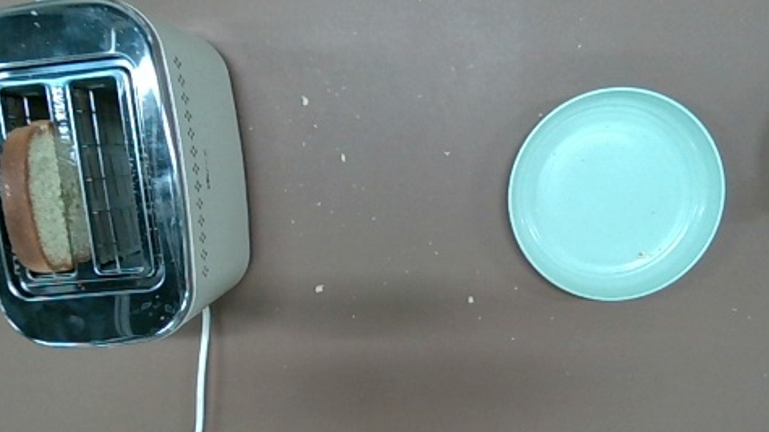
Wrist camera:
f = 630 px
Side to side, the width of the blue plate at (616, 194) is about 7.8in.
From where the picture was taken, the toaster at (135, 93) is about 16.9in away.
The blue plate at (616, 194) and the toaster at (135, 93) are 16.8in apart.
